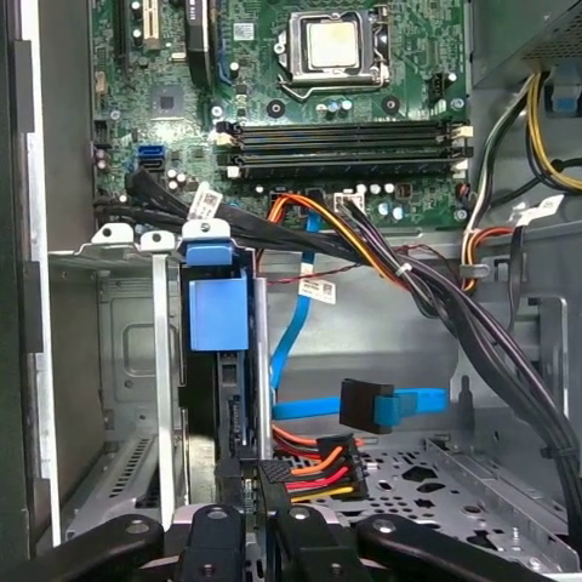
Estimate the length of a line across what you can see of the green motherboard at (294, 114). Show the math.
Actual span: about 24.6 cm
Edge pixels: (93, 114), (467, 114)
Apparent span = 467 - 93 = 374 px
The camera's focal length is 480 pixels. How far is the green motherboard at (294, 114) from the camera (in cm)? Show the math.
Depth = focal length * actual span / apparent span = 480 * 24.6 / 374 = 31.6 cm
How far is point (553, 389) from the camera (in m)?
0.246
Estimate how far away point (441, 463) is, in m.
0.295
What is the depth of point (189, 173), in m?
0.316
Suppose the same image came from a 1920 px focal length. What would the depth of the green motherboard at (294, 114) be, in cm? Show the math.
Depth = focal length * actual span / apparent span = 1920 * 24.6 / 374 = 126.3 cm
